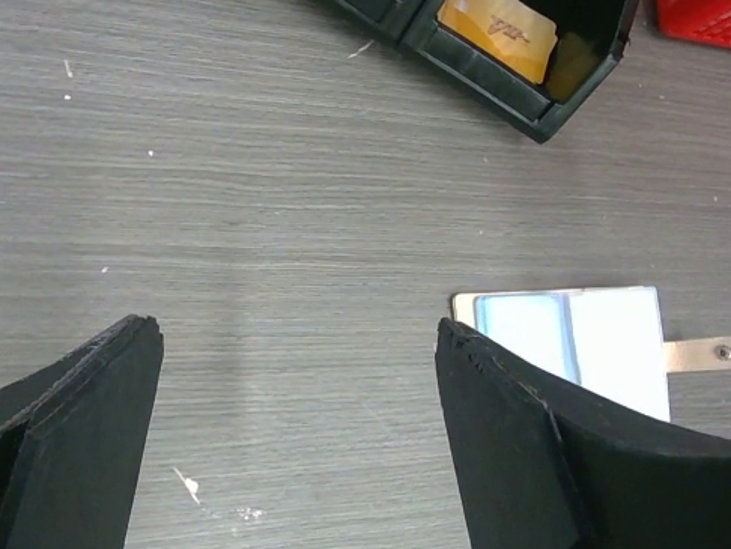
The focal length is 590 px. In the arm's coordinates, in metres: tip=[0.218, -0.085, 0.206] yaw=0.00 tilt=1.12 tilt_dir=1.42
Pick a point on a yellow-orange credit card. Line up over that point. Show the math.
Yellow-orange credit card: at (477, 11)
Going straight down, the gripper lands at: (202, 366)
Gap right in the image: about 0.178 m
Gap up in the image: about 0.242 m
Image right, in the arm's axes = (cos(yaw), sin(yaw)) = (cos(0.00), sin(0.00)) = (1.000, 0.000)
Image up, in the arm's axes = (-sin(yaw), cos(yaw)) = (0.000, 1.000)
Move = gap right * image right + gap up * image up = 0.178 * (1.000, 0.000) + 0.242 * (0.000, 1.000) = (0.178, 0.242) m
Target = tip + move = (0.218, -0.085) + (0.178, 0.242) = (0.396, 0.157) m
Length of the move = sqrt(0.178^2 + 0.242^2) = 0.300 m
Already lined up (within 0.02 m)? 0.300 >= 0.02, so no
